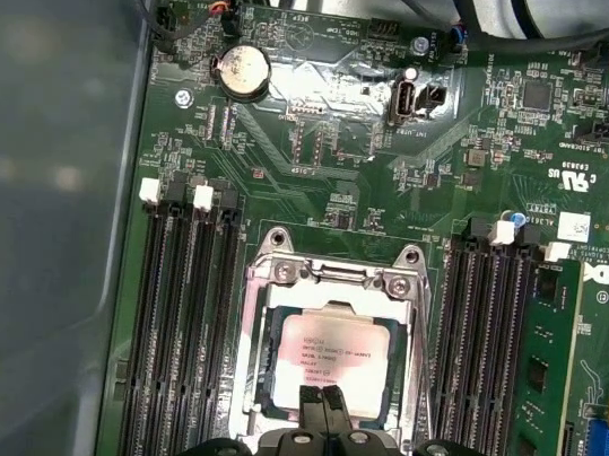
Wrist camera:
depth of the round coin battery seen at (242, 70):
7 in.
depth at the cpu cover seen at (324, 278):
7 in.
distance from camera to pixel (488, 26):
8 in.
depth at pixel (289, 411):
7 in.
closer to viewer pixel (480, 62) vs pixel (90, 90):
Pixel (90, 90).
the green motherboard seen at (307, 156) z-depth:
7 in.
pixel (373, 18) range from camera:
7 in.
